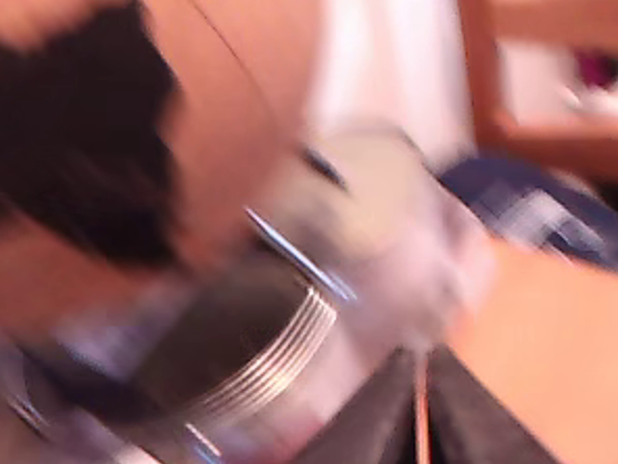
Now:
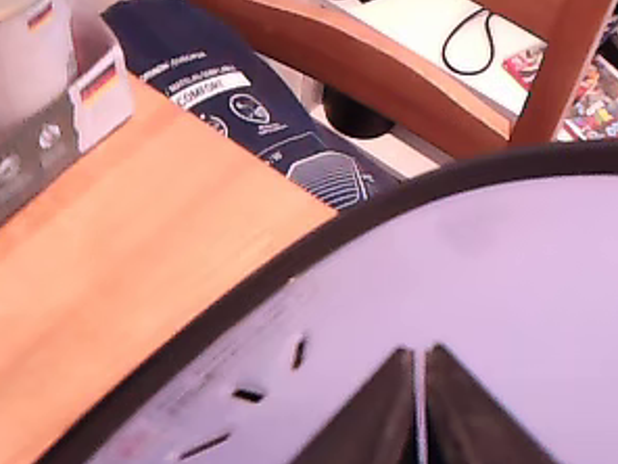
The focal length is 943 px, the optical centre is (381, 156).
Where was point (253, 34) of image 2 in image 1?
[541, 158]
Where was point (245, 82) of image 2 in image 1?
[562, 210]
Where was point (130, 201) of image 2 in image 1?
[524, 347]
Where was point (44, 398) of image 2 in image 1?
out of view
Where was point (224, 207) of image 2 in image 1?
[608, 331]
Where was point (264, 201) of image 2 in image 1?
out of view
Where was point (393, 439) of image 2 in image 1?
on the gripper
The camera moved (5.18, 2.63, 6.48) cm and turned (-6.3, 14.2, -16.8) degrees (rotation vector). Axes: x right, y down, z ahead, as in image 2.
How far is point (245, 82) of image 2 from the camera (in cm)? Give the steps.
In image 1: (562, 210)
Lens distortion: small
Corrected for the turn = (562, 210) rotated by (6.3, -14.2, 16.8) degrees = (321, 122)
Parallax in x = 321 - 245 = 76 px
Pixels from centre = 321 - 381 = -60 px
Depth = (focal length · move right - pixels from centre · move ahead) / parallax = (943 · 5.18 - (-60) · 6.48) / 76 = (4884.74 - (-388.8)) / 76 = 5273.54 / 76 = 69.4 cm
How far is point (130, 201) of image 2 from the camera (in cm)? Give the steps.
In image 1: (524, 347)
Lens distortion: small
Corrected for the turn = (524, 347) rotated by (6.3, -14.2, 16.8) degrees = (246, 240)
Parallax in x = 246 - 130 = 116 px
Pixels from centre = 246 - 381 = -135 px
Depth = (focal length · move right - pixels from centre · move ahead) / parallax = (943 · 5.18 - (-135) · 6.48) / 116 = (4884.74 - (-874.8)) / 116 = 5759.54 / 116 = 49.7 cm
